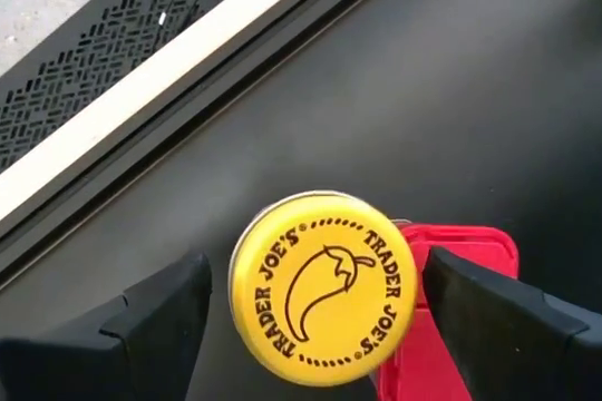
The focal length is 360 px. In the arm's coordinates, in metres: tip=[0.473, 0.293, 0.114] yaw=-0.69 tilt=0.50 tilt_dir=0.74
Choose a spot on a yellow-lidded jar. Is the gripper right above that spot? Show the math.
Yellow-lidded jar: pixel (322, 274)
Where the gripper would land: (316, 266)
Offset right in the image ≈ -0.002 m
Offset up in the image ≈ -0.001 m
Image right, in the arm's axes = (cos(yaw), sin(yaw)) = (cos(-0.69), sin(-0.69)) = (0.771, -0.637)
Image up, in the arm's axes = (-sin(yaw), cos(yaw)) = (0.637, 0.771)
Move = offset right × image right + offset up × image up = -0.002 × (0.771, -0.637) + (-0.001) × (0.637, 0.771) = (-0.002, 0.001) m
Target = tip + move = (0.473, 0.293) + (-0.002, 0.001) = (0.471, 0.294) m
Distance to move = √((-0.002)² + 0.001²) = 0.002 m
Lined up (within 0.02 m)? 0.002 < 0.02, so yes
